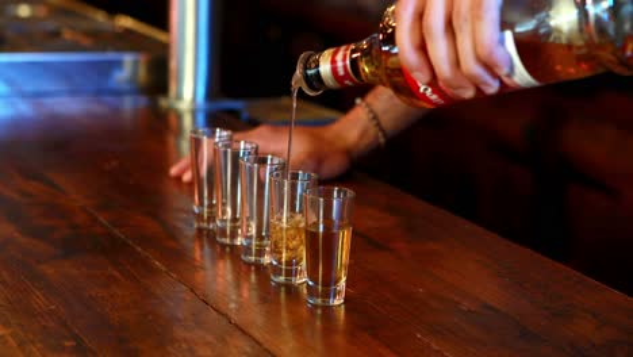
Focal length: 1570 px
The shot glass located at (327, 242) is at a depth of 133 centimeters.
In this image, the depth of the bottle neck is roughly 144 centimeters.
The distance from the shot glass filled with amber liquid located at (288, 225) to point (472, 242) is 25 centimeters.
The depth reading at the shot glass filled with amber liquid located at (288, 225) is 139 centimeters.
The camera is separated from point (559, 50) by 134 centimeters.
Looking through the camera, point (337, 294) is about 137 centimeters away.
